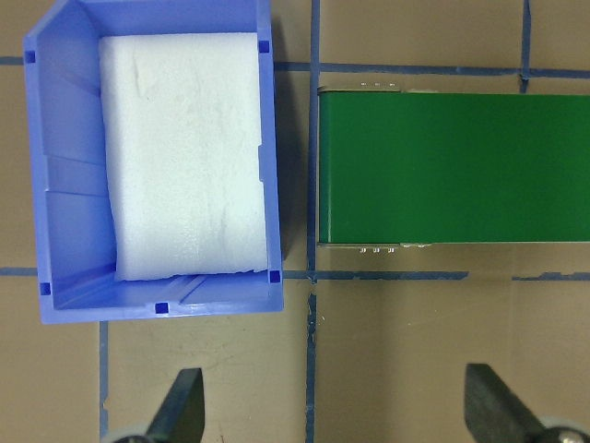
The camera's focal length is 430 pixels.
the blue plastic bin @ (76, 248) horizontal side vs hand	Left.
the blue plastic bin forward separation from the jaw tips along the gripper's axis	24 cm.
